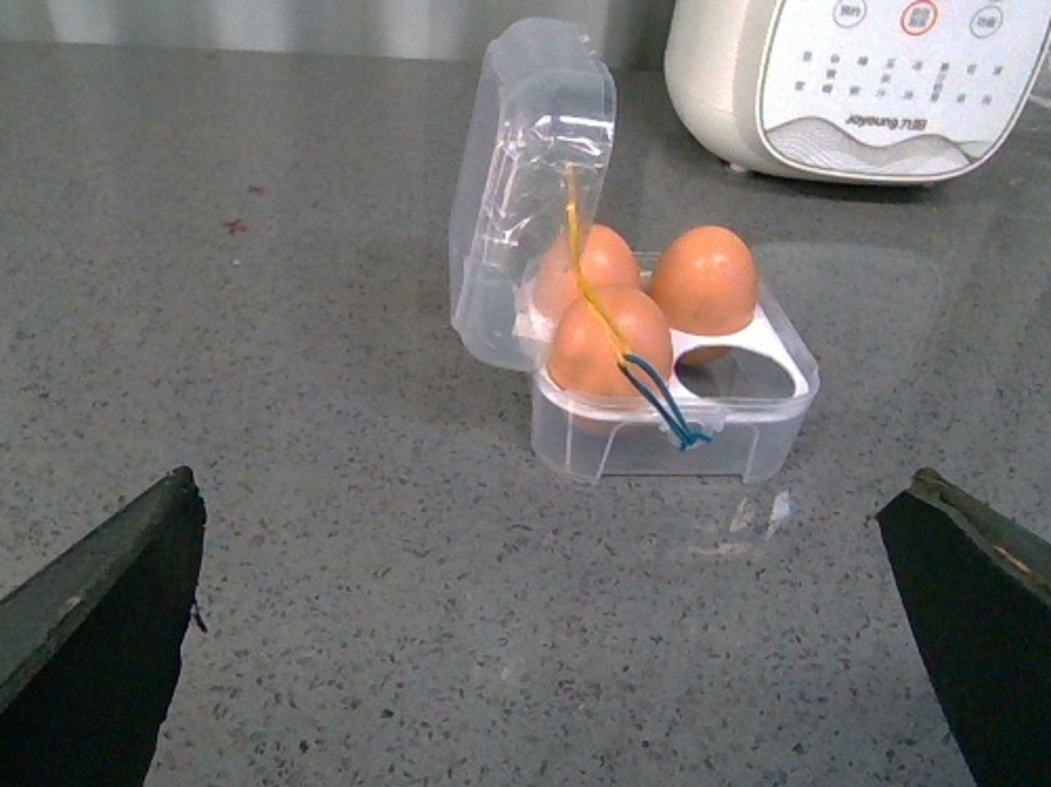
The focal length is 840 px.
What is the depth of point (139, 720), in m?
0.085
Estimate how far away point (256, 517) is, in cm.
26.9
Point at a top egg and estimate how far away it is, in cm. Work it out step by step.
Location: (705, 280)
Endpoints: (653, 280), (756, 280)
Span in pixels = 756 - 653 = 103 px
Actual span ≈ 3.8 cm
Distance = focal length × actual span / span in pixels = 840 × 3.8 / 103 = 31.0 cm
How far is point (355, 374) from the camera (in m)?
0.339
